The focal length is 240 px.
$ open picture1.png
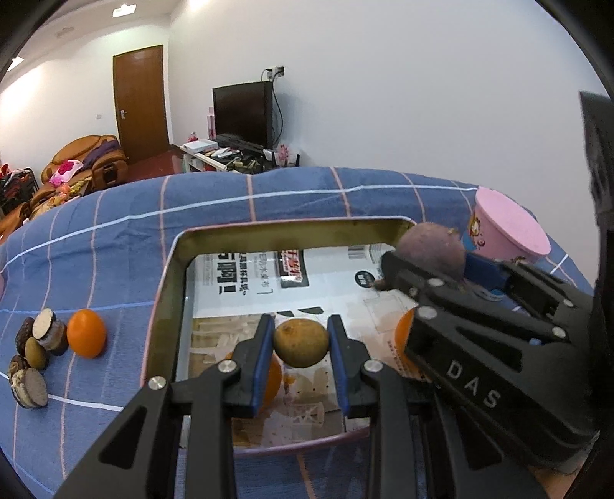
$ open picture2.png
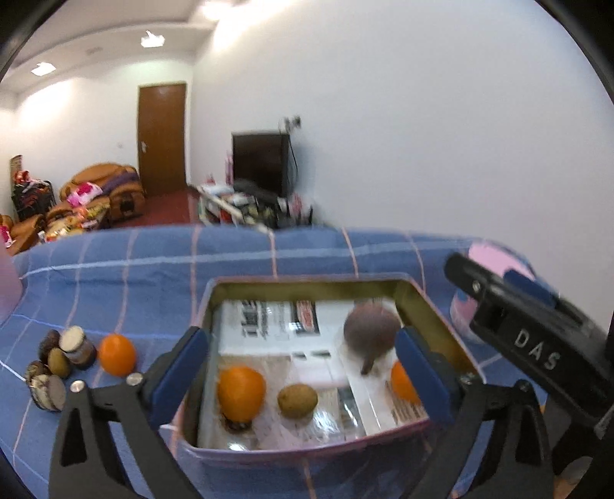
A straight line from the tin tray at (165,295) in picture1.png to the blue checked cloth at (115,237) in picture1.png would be 4.9 inches long.
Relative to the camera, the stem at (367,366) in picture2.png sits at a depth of 7.0 inches.
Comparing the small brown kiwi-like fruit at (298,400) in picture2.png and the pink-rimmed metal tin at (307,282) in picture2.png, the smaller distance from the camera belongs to the small brown kiwi-like fruit.
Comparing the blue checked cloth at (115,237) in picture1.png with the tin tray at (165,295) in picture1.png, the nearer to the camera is the tin tray.
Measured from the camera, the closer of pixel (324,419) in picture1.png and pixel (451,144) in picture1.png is pixel (324,419) in picture1.png.
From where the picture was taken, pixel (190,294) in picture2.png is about 9.1 inches away.
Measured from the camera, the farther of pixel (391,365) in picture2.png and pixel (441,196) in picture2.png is pixel (441,196) in picture2.png.
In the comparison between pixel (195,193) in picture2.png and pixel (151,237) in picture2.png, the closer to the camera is pixel (151,237) in picture2.png.
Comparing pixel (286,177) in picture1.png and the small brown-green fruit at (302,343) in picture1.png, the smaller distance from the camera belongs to the small brown-green fruit at (302,343) in picture1.png.
